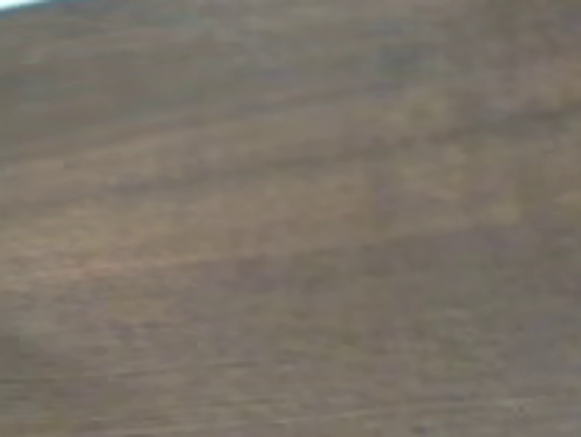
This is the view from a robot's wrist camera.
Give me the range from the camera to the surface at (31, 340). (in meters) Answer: Close to 0.394 m.
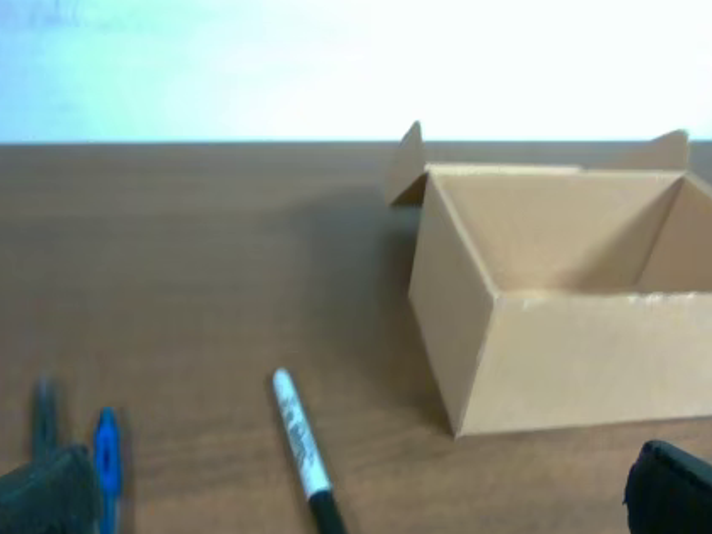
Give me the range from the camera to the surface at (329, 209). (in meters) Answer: Close to 0.504 m.
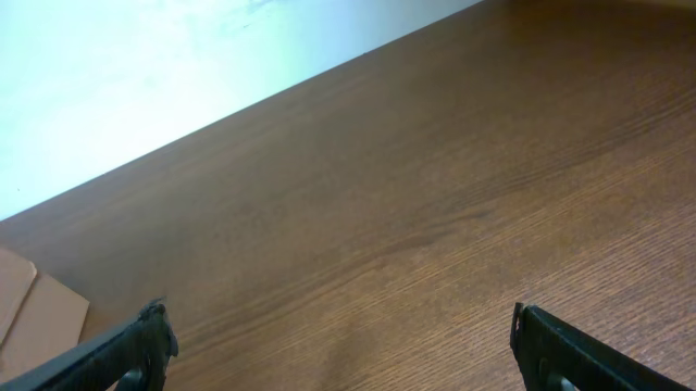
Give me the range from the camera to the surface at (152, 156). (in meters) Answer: Close to 0.567 m.
